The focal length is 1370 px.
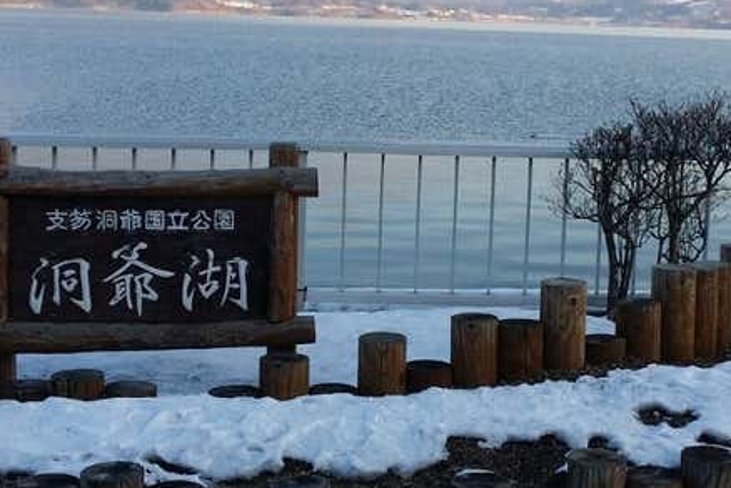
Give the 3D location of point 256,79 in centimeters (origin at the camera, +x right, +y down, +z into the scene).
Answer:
(-531, -800, 6652)

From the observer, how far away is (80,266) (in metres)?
6.19

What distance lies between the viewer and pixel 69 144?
800 cm

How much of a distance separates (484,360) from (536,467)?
0.95 meters

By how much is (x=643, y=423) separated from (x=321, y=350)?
7.04 ft

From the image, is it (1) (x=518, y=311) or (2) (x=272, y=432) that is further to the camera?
(1) (x=518, y=311)

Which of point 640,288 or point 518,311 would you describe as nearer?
point 518,311

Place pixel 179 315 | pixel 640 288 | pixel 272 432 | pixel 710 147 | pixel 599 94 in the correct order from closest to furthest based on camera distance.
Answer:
pixel 272 432 → pixel 179 315 → pixel 710 147 → pixel 640 288 → pixel 599 94

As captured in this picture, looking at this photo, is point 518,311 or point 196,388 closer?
point 196,388

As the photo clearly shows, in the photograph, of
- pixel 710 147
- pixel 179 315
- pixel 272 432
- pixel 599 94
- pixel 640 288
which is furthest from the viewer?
pixel 599 94

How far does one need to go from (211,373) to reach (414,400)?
54.2 inches

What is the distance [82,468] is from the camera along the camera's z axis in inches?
193

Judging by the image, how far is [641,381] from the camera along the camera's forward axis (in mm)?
5815

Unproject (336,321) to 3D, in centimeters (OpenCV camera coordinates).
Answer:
(-16, 43, 771)

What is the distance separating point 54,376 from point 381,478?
5.40 feet

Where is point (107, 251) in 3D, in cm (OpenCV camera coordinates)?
(-115, 3, 619)

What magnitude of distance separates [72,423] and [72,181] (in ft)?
4.12

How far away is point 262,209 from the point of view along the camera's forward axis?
20.5ft

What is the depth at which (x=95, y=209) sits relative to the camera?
6185mm

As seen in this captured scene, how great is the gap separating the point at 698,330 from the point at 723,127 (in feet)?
6.04

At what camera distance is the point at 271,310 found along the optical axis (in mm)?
6244

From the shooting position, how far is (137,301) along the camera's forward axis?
6209 millimetres

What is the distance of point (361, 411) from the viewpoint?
5.50 metres
